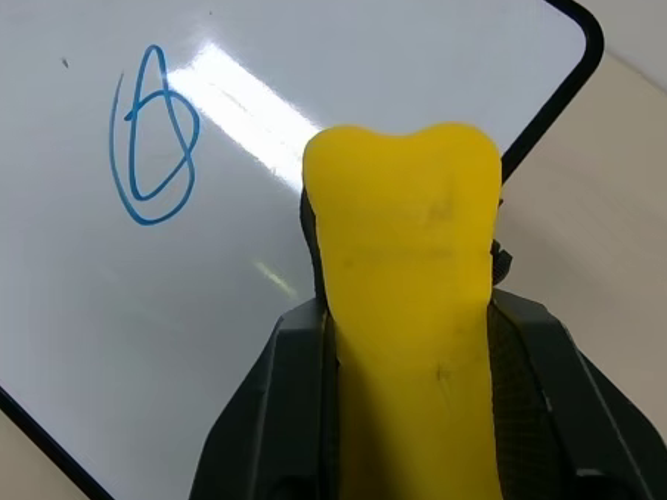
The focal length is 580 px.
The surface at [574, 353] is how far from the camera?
About 2.9 inches.
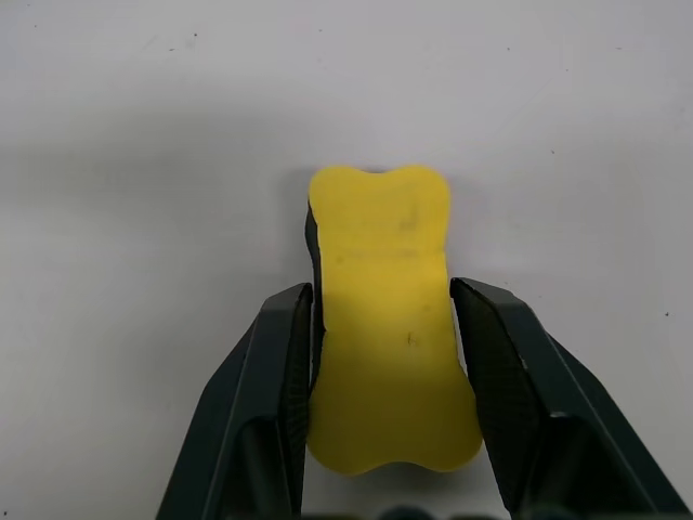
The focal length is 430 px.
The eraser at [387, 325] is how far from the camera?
About 3.6 inches.
